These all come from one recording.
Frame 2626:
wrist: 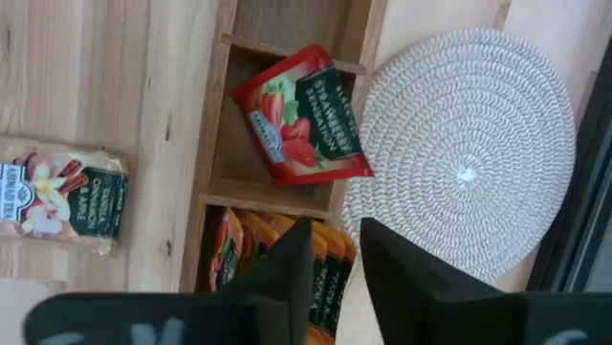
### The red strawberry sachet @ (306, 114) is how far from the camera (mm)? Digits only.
153

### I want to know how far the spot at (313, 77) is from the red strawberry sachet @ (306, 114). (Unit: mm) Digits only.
18

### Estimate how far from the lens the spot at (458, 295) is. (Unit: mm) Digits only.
57

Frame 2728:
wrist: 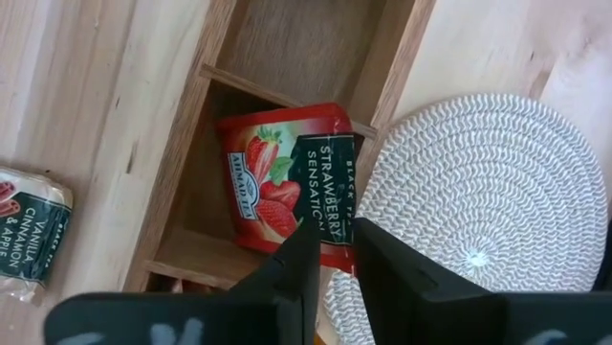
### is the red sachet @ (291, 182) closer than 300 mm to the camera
Yes.

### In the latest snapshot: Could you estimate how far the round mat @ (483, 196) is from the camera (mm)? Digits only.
189

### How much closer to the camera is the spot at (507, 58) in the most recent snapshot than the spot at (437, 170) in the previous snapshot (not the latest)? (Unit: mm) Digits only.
41

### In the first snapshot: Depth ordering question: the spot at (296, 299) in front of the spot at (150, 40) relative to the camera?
Yes.

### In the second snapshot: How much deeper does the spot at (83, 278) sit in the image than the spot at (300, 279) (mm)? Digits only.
99

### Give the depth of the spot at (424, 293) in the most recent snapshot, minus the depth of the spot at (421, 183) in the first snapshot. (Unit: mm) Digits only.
-167

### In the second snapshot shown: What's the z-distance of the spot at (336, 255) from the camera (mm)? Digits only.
111

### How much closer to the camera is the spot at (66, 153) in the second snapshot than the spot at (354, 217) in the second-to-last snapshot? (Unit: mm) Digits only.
67

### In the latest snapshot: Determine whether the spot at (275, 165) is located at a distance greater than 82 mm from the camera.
Yes.

